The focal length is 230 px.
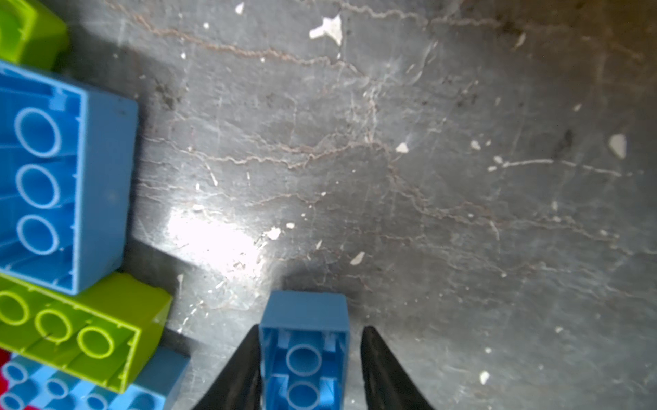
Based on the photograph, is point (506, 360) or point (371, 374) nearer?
point (371, 374)

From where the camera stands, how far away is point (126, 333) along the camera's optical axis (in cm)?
9.3

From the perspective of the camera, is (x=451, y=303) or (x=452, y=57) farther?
(x=451, y=303)

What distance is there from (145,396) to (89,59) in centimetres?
12.7

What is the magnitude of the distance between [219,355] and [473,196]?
0.133 metres

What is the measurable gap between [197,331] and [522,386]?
0.158 metres

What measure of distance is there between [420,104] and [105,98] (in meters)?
0.103

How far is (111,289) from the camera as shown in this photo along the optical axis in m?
0.091

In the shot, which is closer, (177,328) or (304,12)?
(304,12)

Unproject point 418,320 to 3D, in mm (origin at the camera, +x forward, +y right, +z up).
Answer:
(104, 47, -49)

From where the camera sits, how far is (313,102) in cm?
8.4

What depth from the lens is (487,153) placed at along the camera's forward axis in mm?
86

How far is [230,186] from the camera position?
3.65 inches

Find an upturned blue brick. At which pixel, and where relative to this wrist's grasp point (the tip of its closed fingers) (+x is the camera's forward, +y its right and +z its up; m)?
(304, 355), offset (-0.013, -0.002, 0.001)

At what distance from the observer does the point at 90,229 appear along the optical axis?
0.079 m

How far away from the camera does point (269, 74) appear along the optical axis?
0.270ft

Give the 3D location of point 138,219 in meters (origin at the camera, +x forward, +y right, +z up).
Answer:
(0.098, -0.075, -0.006)

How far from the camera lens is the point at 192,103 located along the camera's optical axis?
86mm
